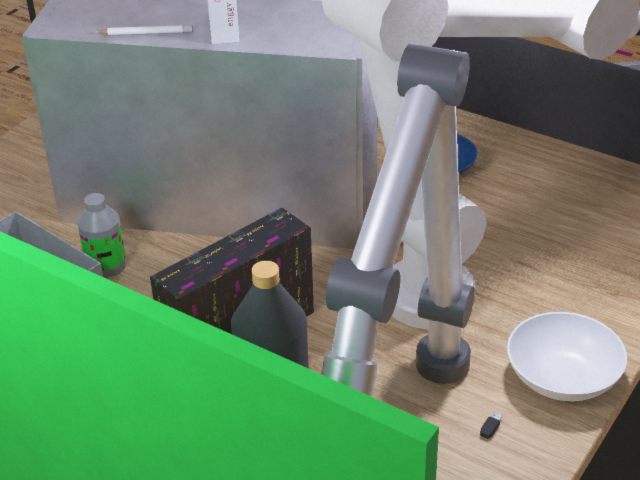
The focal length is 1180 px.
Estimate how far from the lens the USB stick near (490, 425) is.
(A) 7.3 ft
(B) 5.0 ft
B
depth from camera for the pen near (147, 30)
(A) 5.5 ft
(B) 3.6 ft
A
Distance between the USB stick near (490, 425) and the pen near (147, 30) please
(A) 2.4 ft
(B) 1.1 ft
A
